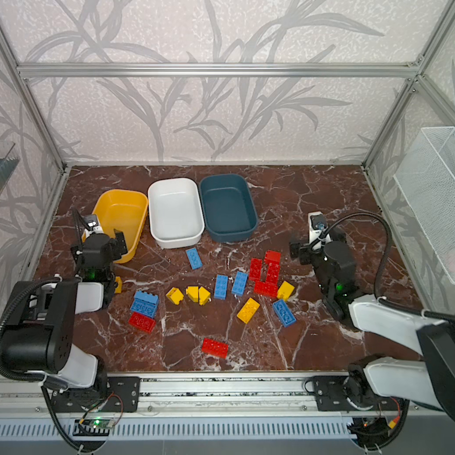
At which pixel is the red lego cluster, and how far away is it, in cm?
(268, 287), 90.2 cm
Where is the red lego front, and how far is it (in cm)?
(209, 346), 80.5 cm
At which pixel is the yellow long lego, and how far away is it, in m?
(250, 307), 0.870 m
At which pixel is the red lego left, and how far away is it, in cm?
(144, 323), 83.8 cm
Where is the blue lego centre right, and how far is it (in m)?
(238, 285), 0.910 m
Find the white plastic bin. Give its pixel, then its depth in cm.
(177, 219), 106.9 cm
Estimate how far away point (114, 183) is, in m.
1.18
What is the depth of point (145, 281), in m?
0.93
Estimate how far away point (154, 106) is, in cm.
108.4
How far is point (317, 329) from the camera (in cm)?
84.8
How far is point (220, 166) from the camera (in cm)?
123.7
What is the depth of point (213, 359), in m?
0.81
